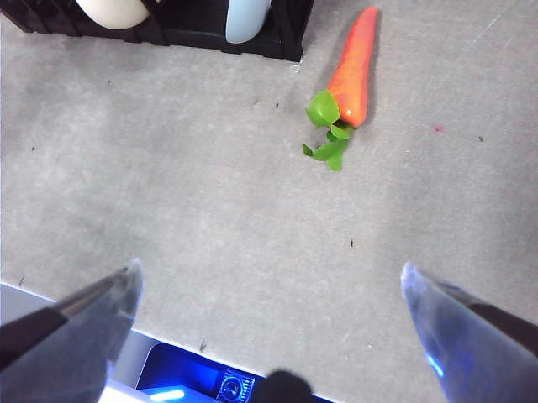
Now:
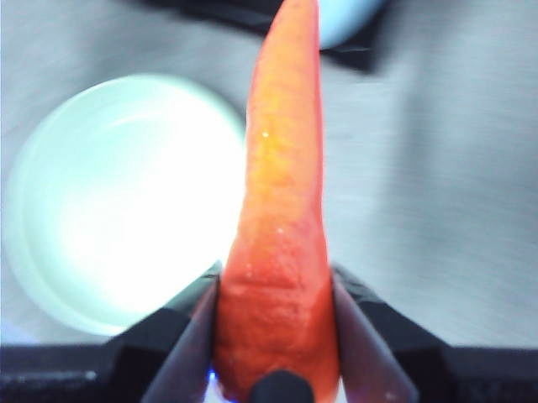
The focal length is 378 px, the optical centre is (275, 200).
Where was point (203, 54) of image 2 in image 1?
[168, 67]
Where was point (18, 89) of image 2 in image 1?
[33, 117]
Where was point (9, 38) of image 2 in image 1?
[23, 83]
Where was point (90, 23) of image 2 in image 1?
[83, 62]
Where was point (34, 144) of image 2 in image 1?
[49, 153]
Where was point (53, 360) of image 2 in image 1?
on the gripper
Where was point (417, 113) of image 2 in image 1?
[324, 79]
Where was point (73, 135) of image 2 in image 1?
[78, 141]
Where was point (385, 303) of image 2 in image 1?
on the gripper
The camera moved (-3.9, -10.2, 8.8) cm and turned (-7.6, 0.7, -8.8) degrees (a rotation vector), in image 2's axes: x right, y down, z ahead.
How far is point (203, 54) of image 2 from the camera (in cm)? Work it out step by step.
Match in image 1: (168, 67)
Lens distortion: small
Corrected for the turn = (168, 67) rotated by (7.6, -0.7, 8.8) degrees = (183, -9)
Disparity in y = -9 - 54 = -63 px
Pixels from centre = -9 - 200 = -209 px
Depth = (focal length * move down - pixels from centre * move ahead) / disparity = (378 * (-10.2) - (-209) * 8.8) / (-63) = (-3855.6 - (-1839.2)) / (-63) = -2016.4 / (-63) = 32.0 cm
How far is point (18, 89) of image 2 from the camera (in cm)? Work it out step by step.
Match in image 1: (33, 117)
Lens distortion: small
Corrected for the turn = (33, 117) rotated by (7.6, -0.7, 8.8) degrees = (35, 23)
Disparity in y = 23 - 89 = -66 px
Pixels from centre = 23 - 200 = -177 px
Depth = (focal length * move down - pixels from centre * move ahead) / disparity = (378 * (-10.2) - (-177) * 8.8) / (-66) = (-3855.6 - (-1557.6)) / (-66) = -2298 / (-66) = 34.8 cm
